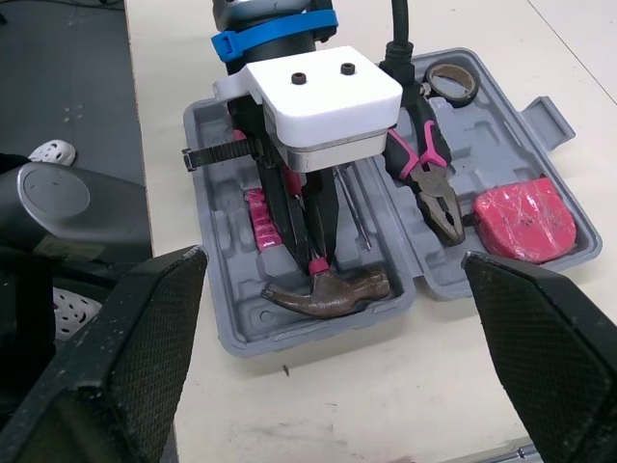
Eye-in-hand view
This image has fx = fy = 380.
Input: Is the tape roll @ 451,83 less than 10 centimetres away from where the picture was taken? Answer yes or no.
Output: No.
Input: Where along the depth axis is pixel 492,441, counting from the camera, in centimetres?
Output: 21.1 centimetres.
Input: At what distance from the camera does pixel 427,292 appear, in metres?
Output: 0.247 metres.
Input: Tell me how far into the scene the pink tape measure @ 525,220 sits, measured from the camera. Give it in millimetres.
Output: 241 millimetres.
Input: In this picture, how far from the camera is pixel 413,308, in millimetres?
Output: 243 millimetres.
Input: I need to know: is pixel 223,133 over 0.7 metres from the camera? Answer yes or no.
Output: No.
